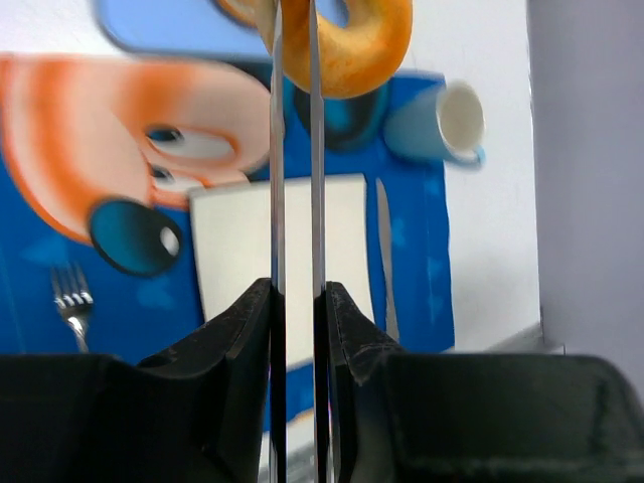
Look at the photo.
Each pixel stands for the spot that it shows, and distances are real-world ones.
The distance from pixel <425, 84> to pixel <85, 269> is 47.3 cm.
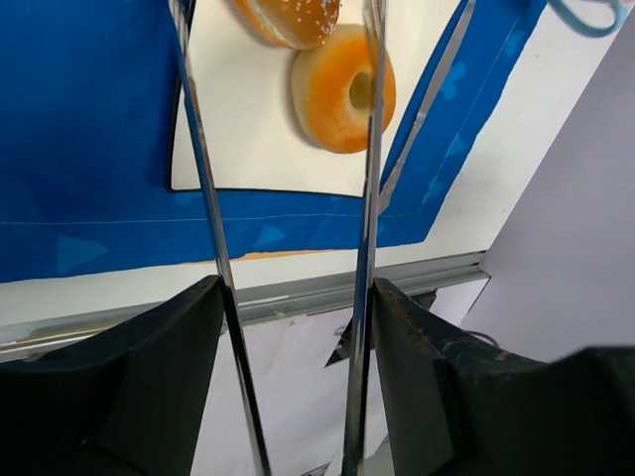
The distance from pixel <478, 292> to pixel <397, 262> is 34.8 cm.
